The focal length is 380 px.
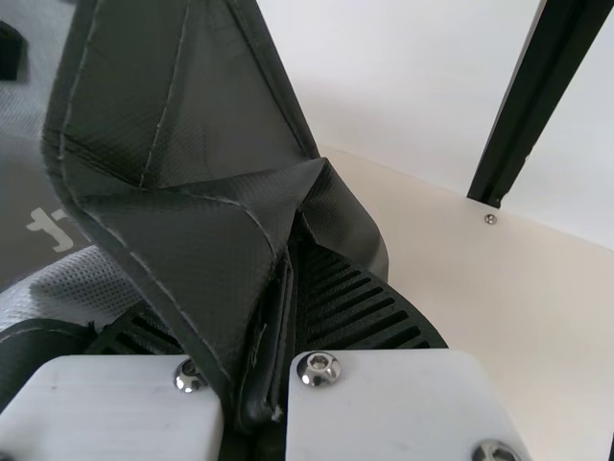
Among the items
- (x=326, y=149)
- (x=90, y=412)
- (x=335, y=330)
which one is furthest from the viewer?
(x=326, y=149)

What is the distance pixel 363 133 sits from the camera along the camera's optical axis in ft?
1.566

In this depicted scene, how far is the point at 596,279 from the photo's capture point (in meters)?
0.396

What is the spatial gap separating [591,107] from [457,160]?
140 mm

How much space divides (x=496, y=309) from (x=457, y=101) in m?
0.217

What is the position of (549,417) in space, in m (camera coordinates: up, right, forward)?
(-0.170, 0.219, 0.338)

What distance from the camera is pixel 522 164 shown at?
38.4 cm

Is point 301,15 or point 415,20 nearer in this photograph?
point 415,20

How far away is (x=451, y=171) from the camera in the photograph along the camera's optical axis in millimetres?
447

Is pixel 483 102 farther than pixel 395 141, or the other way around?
pixel 395 141

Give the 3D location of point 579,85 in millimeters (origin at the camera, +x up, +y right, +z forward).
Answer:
(114, 216, 295)

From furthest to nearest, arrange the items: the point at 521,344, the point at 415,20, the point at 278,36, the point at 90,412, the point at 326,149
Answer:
the point at 326,149, the point at 278,36, the point at 521,344, the point at 415,20, the point at 90,412

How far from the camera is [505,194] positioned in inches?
16.90

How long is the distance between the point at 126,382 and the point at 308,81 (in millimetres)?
442

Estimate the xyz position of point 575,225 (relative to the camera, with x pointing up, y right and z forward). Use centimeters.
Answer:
(0.5, 29.4, 41.0)

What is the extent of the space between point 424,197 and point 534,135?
0.483ft

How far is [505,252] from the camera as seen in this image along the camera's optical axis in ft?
1.388

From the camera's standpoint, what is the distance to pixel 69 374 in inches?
2.55

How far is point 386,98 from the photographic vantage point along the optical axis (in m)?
0.412

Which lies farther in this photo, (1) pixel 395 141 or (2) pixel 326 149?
(2) pixel 326 149

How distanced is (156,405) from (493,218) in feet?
1.507

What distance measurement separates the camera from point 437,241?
439 mm

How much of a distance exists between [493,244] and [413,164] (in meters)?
0.134
